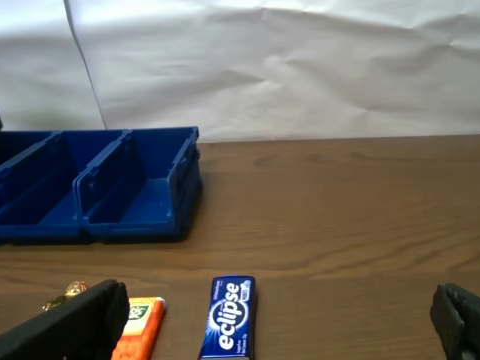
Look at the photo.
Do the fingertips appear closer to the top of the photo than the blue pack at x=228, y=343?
yes
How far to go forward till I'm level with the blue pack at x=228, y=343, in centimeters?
~8 centimeters
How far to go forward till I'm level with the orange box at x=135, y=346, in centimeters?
~9 centimeters
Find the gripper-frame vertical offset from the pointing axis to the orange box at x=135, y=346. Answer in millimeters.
down by 156 millimeters
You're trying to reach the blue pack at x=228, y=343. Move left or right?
left
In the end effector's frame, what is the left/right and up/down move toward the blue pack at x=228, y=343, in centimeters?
left by 4 centimeters, down by 15 centimeters
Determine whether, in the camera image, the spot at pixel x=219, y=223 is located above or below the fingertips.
above
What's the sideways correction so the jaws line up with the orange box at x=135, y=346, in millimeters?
left by 116 millimeters
